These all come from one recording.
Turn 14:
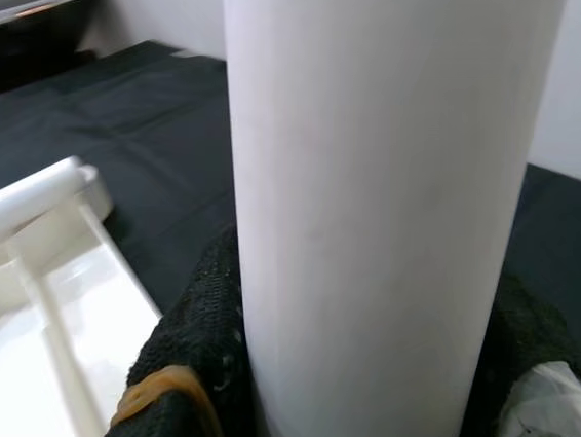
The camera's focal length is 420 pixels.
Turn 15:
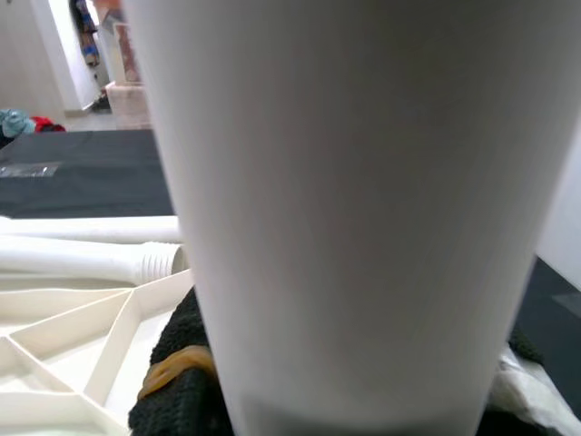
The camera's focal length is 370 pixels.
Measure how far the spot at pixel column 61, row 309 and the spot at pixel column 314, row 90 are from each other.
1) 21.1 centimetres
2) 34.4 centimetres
2
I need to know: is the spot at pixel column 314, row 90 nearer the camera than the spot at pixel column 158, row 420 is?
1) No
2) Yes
2
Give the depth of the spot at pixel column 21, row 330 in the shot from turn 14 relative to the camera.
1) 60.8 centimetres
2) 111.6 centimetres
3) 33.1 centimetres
3
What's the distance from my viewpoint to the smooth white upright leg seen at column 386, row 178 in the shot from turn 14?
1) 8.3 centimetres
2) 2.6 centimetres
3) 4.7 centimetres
3
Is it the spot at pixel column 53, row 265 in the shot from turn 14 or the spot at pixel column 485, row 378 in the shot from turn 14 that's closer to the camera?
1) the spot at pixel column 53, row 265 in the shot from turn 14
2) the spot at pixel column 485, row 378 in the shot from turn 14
2
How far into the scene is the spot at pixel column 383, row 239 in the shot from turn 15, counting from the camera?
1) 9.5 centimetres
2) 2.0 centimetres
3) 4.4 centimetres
3
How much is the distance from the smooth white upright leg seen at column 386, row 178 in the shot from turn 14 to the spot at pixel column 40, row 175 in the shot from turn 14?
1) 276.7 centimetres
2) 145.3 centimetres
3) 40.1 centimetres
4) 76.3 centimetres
3
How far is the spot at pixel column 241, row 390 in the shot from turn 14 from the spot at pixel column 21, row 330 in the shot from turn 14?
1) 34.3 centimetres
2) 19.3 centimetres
1
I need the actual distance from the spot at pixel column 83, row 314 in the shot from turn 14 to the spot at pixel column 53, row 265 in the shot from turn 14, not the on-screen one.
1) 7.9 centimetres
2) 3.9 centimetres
1
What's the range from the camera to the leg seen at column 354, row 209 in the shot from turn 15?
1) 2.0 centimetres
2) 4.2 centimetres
2
